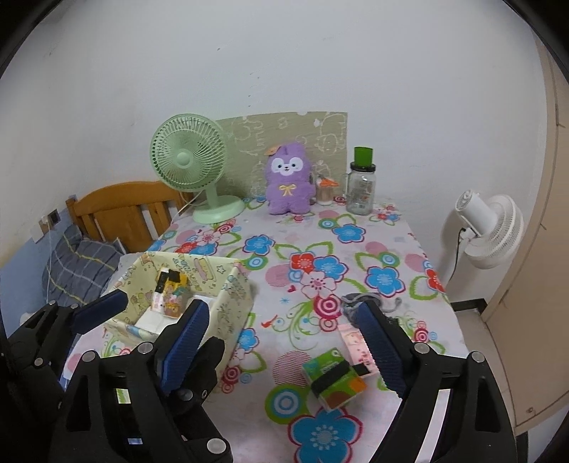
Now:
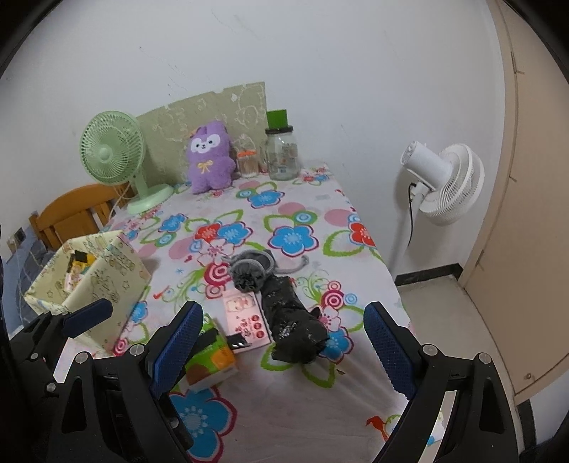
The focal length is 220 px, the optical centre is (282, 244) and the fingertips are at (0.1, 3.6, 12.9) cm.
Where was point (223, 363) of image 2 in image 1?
[360, 388]
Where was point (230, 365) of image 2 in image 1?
[362, 389]
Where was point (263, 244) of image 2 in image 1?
[361, 282]
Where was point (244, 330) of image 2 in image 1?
[365, 360]
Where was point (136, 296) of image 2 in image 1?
[242, 324]
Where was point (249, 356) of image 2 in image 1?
[369, 381]
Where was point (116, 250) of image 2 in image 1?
[235, 282]
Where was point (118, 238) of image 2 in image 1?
[236, 268]
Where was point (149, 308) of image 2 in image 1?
[259, 337]
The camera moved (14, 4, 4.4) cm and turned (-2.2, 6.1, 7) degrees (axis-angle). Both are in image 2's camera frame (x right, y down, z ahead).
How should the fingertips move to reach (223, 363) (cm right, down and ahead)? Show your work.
Same point in image 1: (360, 388)
Lens distortion: too large to triangulate
Depth: about 17.4 cm
Right of the camera: about -5.5 cm
Down from the camera: about 10.8 cm
Offset = (right, down, depth) - fingertips = (-5.5, 10.8, 17.4) - (0.1, 3.6, 12.9) = (-5.6, 7.2, 4.5) cm
Between the fingers? no
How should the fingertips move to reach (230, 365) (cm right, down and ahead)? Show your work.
Same point in image 1: (362, 389)
Lens distortion: too large to triangulate
Depth: about 17.4 cm
Right of the camera: about -4.8 cm
Down from the camera: about 11.1 cm
Offset = (right, down, depth) - fingertips = (-4.8, 11.1, 17.4) - (0.1, 3.6, 12.9) = (-4.9, 7.5, 4.5) cm
Between the fingers? no
